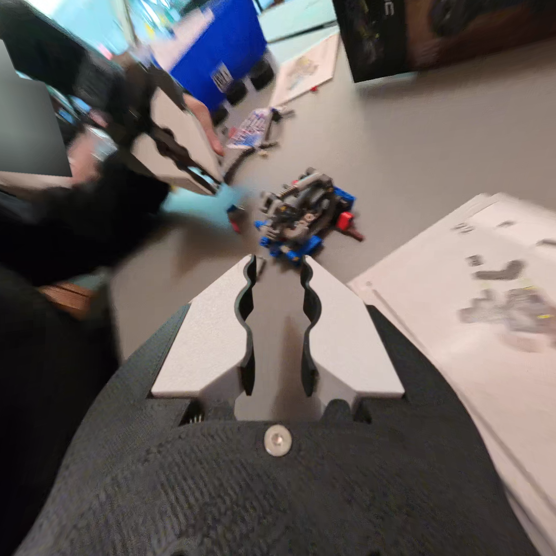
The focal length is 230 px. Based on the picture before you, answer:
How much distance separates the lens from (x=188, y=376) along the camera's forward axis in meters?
0.066

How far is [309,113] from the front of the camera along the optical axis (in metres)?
0.309

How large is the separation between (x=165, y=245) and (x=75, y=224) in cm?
13.5

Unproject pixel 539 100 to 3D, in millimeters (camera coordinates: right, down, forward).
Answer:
(180, -122, 161)

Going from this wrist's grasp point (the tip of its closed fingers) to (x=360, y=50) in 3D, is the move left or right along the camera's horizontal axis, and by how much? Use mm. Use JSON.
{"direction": "right", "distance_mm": 87}

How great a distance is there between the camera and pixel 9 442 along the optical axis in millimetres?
177

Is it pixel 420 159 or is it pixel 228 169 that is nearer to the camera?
pixel 420 159

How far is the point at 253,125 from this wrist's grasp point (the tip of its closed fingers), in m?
0.327

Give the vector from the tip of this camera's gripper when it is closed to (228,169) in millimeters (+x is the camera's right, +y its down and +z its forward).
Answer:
(-72, -142, 183)

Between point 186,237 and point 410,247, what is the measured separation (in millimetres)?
280

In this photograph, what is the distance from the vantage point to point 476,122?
17.8cm

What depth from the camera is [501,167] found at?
0.153 m

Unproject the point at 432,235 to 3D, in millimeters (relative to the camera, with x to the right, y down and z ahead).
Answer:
(103, -28, 155)

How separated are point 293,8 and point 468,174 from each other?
70.4 cm

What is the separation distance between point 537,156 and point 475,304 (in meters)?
0.111

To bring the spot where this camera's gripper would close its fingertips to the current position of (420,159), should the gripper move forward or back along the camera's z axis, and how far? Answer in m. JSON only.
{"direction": "forward", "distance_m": 0.036}

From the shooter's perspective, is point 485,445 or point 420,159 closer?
point 485,445

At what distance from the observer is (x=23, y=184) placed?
1.804ft

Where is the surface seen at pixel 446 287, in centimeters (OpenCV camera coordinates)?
(9.6, 0.5, 13.2)

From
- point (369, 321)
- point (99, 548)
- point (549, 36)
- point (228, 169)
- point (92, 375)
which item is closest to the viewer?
point (99, 548)

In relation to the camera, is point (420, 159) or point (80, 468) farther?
point (420, 159)

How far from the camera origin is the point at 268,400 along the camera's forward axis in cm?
16.3

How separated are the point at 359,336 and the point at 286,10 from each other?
85.2 cm

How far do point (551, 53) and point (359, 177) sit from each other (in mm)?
152

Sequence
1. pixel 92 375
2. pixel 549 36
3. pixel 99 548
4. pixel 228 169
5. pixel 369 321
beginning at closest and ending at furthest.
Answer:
1. pixel 99 548
2. pixel 369 321
3. pixel 549 36
4. pixel 92 375
5. pixel 228 169

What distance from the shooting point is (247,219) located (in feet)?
0.895

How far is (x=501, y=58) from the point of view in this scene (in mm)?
192
